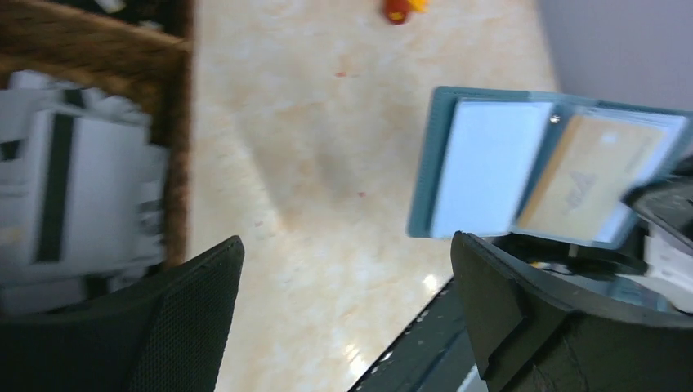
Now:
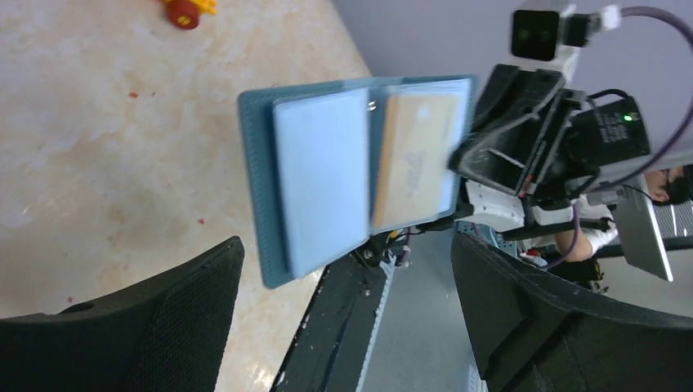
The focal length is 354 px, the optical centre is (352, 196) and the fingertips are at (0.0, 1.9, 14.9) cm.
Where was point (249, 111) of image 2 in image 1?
[439, 101]
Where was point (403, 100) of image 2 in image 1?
[587, 121]
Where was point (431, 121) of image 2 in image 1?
[617, 149]
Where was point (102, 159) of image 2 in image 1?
[305, 122]
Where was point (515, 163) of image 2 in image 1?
out of view
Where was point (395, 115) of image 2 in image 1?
[574, 133]
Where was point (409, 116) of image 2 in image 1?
[590, 138]
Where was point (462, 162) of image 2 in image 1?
[641, 201]
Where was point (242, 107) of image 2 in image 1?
[435, 97]
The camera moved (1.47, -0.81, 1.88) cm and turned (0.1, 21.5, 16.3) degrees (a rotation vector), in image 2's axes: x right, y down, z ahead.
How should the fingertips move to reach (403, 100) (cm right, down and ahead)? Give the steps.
In image 1: (587, 121)
Lens distortion: too large to triangulate
Depth by eye: about 19.6 cm
Right of the camera = (x - centre x) * depth / focal length = (403 - 352) * 19.6 / 354 = 2.8 cm
Down from the camera = (y - centre y) * depth / focal length = (100 - 196) * 19.6 / 354 = -5.3 cm
Offset = (right, down, depth) - fingertips = (2.8, -5.3, 19.6) - (0.0, 1.9, 14.9) = (2.8, -7.2, 4.7) cm
Between the fingers? no
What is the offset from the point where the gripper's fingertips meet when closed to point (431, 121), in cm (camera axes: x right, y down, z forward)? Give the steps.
In image 1: (617, 149)
Lens distortion: too large to triangulate
Depth by eye: about 21.4 cm
Right of the camera = (x - centre x) * depth / focal length = (431 - 352) * 21.4 / 354 = 4.8 cm
Down from the camera = (y - centre y) * depth / focal length = (121 - 196) * 21.4 / 354 = -4.5 cm
Offset = (right, down, depth) - fingertips = (4.8, -4.5, 21.4) - (0.0, 1.9, 14.9) = (4.8, -6.4, 6.5) cm
Between the fingers? no
